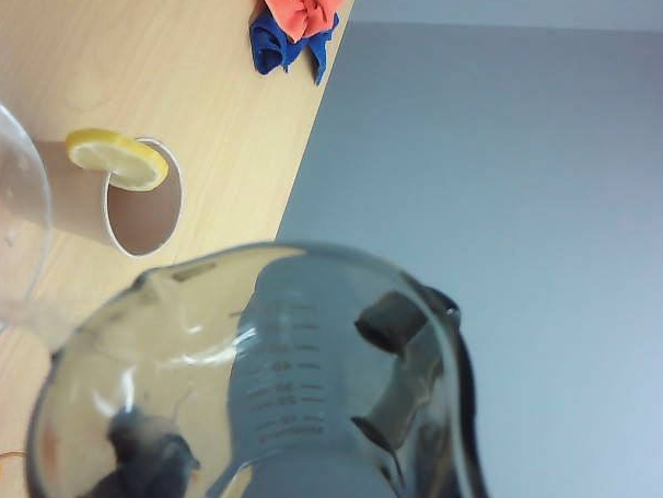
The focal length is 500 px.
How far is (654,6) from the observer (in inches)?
72.70

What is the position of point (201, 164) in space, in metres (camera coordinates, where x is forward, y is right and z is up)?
(0.536, -0.139, 0.090)

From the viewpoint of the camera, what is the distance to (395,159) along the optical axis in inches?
75.79

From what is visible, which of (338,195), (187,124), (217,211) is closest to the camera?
(187,124)

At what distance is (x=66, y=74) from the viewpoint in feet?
1.179

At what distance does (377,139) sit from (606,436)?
129.6 centimetres

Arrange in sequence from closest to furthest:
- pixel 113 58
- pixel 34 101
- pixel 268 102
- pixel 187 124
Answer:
pixel 34 101
pixel 113 58
pixel 187 124
pixel 268 102

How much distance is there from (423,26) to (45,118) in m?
2.256

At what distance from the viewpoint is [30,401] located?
1.235ft

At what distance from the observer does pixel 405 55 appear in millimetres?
2243

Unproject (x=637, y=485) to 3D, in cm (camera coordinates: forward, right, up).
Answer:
(119.1, 74.0, -57.2)

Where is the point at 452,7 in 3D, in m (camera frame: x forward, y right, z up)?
(2.159, 0.527, 1.053)

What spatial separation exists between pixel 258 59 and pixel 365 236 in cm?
120.6

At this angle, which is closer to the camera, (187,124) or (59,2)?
(59,2)

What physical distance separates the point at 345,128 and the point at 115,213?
1.823 m

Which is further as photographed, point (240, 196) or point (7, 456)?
point (240, 196)

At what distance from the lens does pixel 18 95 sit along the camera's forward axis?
1.075ft

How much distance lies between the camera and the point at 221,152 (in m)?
0.570

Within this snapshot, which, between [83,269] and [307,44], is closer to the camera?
[83,269]

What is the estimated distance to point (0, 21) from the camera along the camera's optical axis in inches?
12.09

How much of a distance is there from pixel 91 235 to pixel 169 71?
8.57 inches

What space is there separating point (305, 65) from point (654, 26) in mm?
1842

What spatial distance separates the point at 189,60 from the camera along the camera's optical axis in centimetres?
48.8
